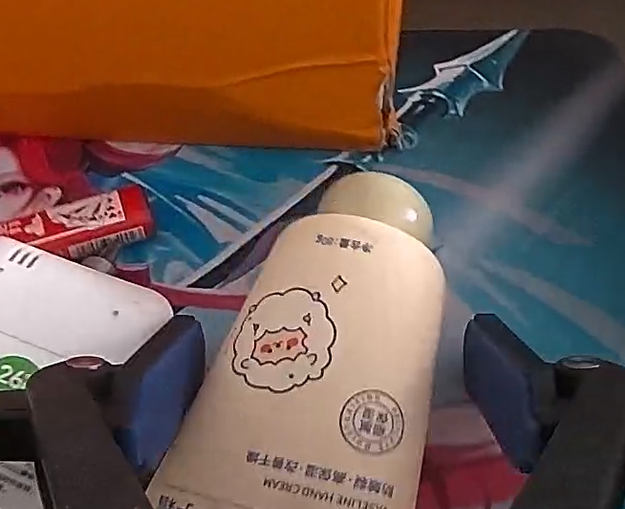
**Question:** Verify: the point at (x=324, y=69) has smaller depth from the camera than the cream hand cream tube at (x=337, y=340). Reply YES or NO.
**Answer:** NO

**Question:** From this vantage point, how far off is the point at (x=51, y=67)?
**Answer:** 21.0 cm

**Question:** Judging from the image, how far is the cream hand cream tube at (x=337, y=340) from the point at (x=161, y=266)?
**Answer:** 8.8 cm

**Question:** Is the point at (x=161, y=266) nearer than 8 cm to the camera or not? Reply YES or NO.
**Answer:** NO

